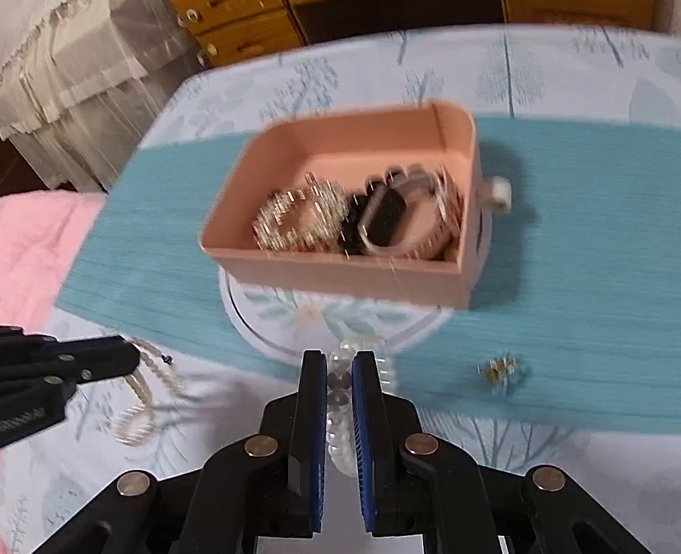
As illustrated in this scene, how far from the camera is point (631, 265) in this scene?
20.5 centimetres

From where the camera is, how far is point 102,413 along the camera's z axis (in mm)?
286

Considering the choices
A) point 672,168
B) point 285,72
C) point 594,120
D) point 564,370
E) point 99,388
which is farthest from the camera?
point 285,72

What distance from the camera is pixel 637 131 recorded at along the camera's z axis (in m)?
0.246

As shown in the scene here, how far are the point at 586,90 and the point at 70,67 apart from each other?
1.493m

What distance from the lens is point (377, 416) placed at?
92 millimetres

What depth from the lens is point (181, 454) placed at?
0.245 meters

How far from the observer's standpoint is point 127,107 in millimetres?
1196

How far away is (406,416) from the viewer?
0.094m

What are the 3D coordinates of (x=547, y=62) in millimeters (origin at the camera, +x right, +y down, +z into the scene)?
(196, -199, 313)

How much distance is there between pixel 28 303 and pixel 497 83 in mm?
843

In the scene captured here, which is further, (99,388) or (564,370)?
(99,388)

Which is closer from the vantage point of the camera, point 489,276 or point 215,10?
point 489,276

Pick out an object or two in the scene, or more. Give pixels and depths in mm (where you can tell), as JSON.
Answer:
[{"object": "teal runner", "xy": [620, 308], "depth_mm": 197}, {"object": "pink box", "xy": [351, 274], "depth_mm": 230}, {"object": "pearl bracelet", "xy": [341, 422]}]

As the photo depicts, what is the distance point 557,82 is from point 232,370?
0.353m

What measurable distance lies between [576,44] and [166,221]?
1.475 feet

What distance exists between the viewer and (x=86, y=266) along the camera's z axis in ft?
1.292

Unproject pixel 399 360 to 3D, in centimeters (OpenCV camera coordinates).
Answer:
(3.4, 4.8, 23.1)
